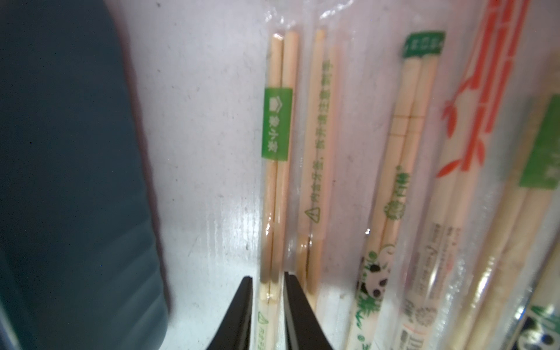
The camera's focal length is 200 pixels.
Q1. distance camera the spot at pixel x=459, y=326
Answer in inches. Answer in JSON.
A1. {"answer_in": 3.3}

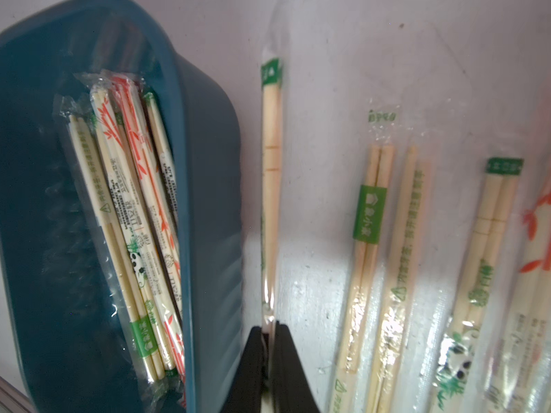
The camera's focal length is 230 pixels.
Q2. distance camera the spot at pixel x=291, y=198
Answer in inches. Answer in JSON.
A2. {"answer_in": 5.4}

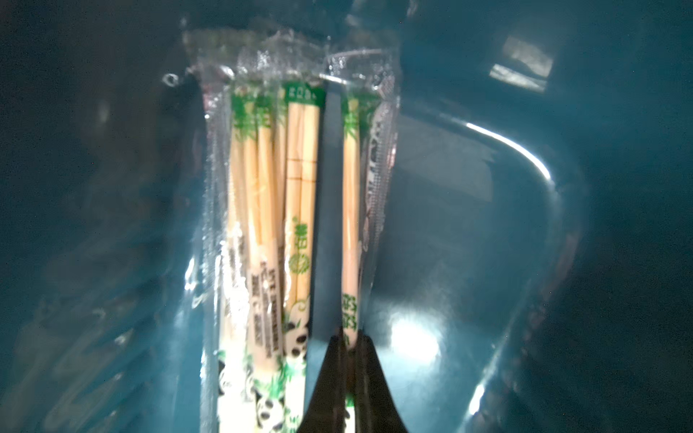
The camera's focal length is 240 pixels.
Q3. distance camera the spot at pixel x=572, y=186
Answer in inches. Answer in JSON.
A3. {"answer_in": 3.2}

